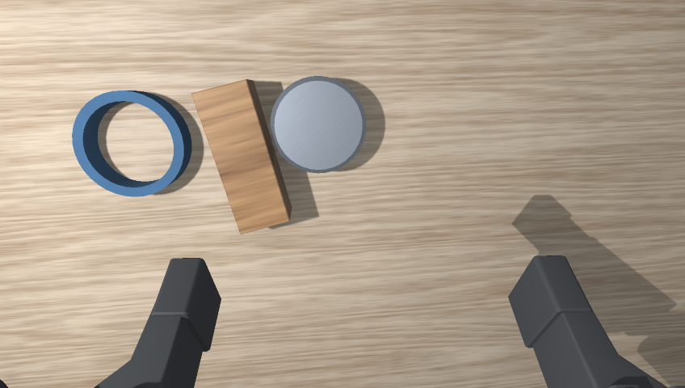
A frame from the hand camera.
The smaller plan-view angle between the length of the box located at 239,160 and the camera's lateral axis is 76°.
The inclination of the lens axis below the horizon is 74°.
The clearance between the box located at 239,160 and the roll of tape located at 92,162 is 2.5 cm.
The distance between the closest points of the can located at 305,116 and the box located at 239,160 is 0.5 cm.
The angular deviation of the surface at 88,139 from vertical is 0°.
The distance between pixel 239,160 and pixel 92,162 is 13.5 cm.
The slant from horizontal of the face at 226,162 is 0°.
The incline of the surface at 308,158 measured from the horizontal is 0°.
